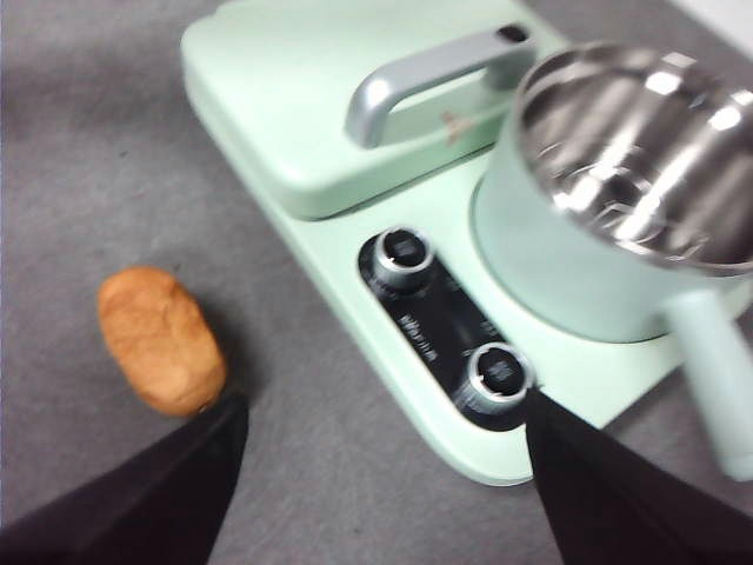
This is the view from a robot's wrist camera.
[request] If I want to set a napkin beside the lid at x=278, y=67 on the side facing the potato, which side of the lid is that in the image, right or left? Return JSON.
[reply] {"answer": "left"}
[request] If the frame stays fixed, which way must the picture move to put the potato in the centre, left or right? Return JSON.
[reply] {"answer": "right"}
[request] If pixel rows were numbered from the bottom of the photo upward, which of the potato or the lid would sit on a higher-numbered row? Return JSON.
[reply] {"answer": "the lid"}
